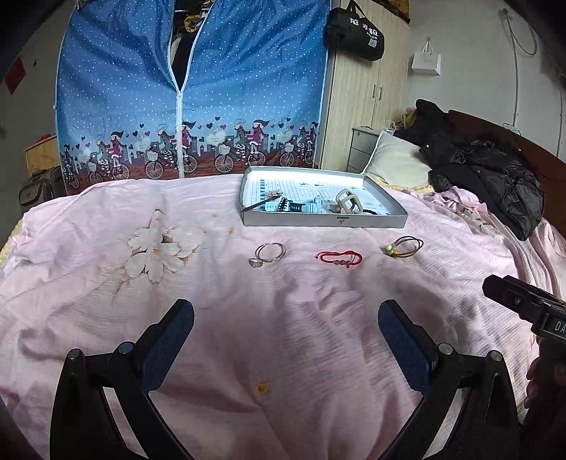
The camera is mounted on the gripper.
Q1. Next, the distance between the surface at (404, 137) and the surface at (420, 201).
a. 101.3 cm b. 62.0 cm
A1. b

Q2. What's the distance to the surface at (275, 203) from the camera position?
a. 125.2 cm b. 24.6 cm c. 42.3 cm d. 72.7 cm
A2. c

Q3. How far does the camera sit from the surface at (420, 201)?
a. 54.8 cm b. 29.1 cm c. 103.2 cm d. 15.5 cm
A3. a

